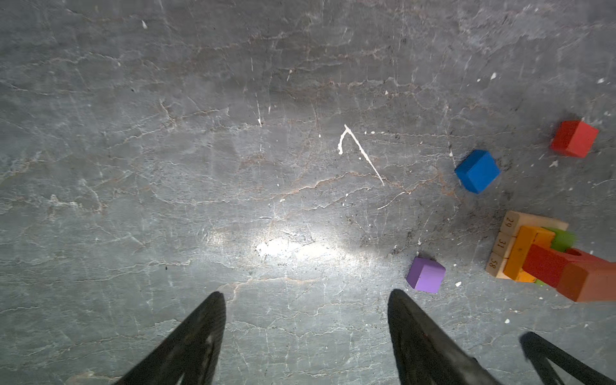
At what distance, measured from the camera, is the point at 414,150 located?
0.213m

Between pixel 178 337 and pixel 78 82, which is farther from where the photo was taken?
pixel 78 82

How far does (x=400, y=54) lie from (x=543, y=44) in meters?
0.153

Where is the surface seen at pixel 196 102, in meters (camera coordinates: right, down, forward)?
(-0.089, -0.059, 0.172)

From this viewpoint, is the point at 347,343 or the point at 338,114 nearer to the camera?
the point at 338,114

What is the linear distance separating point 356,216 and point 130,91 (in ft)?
0.706

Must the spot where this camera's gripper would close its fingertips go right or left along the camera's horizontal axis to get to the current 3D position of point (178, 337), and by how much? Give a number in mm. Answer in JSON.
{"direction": "left", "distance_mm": 41}

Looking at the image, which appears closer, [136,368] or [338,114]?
[136,368]

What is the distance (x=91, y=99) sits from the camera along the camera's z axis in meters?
0.161

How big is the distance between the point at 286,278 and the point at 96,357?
19.4 centimetres

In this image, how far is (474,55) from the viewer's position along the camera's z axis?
0.660 feet

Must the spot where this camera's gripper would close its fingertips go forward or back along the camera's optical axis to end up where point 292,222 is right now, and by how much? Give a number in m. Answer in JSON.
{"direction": "forward", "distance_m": 0.115}

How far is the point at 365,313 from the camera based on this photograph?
249mm

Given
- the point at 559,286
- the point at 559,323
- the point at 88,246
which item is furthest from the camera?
the point at 559,323

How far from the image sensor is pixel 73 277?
18.7 centimetres

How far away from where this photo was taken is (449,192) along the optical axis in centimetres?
23.1

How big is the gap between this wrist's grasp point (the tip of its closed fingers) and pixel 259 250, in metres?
0.125

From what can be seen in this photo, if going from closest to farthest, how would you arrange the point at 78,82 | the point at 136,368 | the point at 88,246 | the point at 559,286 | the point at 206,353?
the point at 136,368, the point at 206,353, the point at 78,82, the point at 88,246, the point at 559,286

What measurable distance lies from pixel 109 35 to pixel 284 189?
166mm

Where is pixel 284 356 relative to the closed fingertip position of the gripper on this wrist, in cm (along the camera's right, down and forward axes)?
(-2.5, 13.4, 14.9)

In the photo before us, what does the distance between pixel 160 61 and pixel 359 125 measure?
0.167 meters

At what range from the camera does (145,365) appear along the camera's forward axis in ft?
0.200

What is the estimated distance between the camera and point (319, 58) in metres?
0.180

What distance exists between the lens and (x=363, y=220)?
22.1 centimetres

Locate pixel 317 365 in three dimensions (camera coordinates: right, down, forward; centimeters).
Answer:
(1.1, 20.3, 25.4)

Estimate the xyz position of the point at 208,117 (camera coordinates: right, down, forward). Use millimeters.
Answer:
(-81, -49, 176)

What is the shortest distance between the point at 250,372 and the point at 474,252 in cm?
29.0
